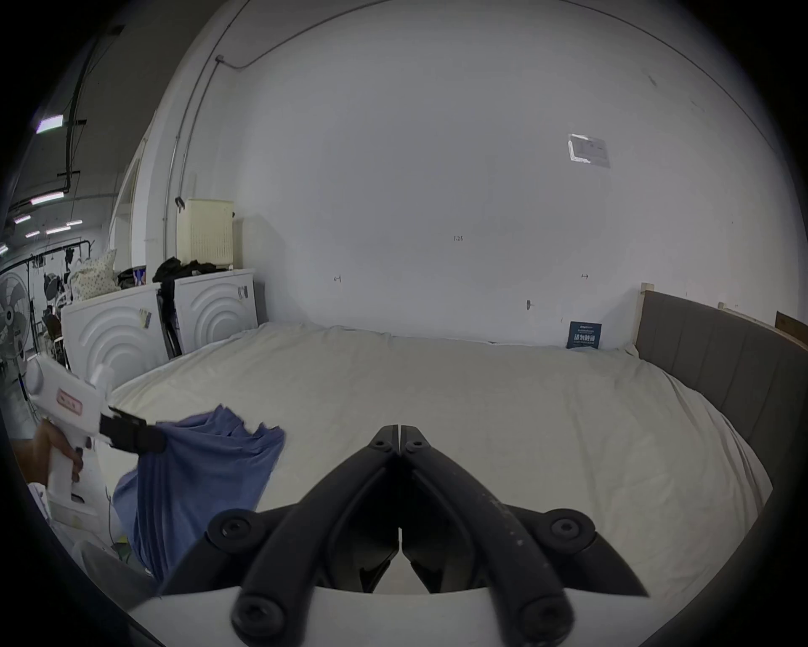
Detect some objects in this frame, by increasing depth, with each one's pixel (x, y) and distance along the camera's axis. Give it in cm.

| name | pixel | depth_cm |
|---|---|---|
| dark blue book | [580, 334] | 94.0 |
| white washing machine | [210, 308] | 103.7 |

